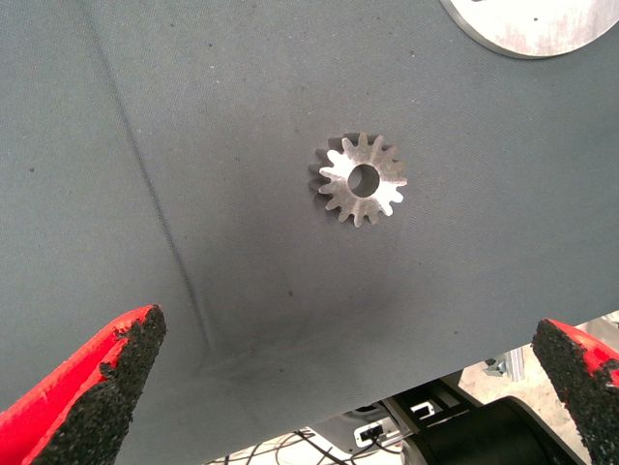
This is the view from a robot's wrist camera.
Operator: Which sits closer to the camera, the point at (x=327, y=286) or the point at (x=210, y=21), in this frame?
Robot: The point at (x=210, y=21), it seems.
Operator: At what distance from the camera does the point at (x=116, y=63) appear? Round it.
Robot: Its depth is about 6 inches.
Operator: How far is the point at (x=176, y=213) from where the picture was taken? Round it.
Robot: Maybe 7 inches.
